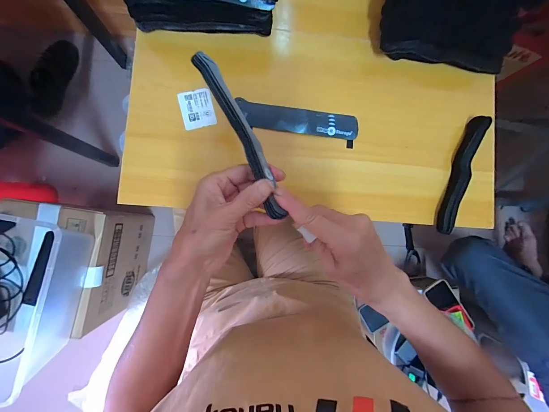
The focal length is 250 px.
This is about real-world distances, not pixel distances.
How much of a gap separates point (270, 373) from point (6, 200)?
719mm

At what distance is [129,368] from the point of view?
24.7 centimetres

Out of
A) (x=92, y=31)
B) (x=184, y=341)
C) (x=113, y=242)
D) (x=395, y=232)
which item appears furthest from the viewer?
(x=395, y=232)

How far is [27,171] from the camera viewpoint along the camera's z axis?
34.46 inches

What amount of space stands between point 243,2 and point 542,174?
1091mm

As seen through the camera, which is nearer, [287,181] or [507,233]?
[287,181]

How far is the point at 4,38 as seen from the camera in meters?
0.765

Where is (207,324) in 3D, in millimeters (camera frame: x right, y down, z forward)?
(-106, 186, 396)

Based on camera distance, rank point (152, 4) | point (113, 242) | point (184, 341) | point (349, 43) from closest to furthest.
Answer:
1. point (184, 341)
2. point (152, 4)
3. point (349, 43)
4. point (113, 242)

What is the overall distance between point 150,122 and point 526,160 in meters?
1.166

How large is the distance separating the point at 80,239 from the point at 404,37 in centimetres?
73.0

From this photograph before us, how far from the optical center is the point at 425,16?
1.186 ft

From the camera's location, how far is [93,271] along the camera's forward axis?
56.7 centimetres

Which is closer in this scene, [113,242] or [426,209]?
[426,209]

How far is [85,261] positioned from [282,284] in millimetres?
461

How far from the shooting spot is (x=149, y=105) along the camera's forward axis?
15.08 inches

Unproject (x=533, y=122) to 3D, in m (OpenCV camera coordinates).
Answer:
(0.842, -0.271, 0.816)

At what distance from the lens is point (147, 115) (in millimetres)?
380

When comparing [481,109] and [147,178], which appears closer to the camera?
[147,178]

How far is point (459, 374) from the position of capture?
0.261 m

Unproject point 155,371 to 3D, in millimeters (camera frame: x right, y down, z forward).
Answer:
(-121, 168, 253)

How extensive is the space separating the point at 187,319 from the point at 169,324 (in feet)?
0.061

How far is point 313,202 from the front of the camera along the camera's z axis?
384mm
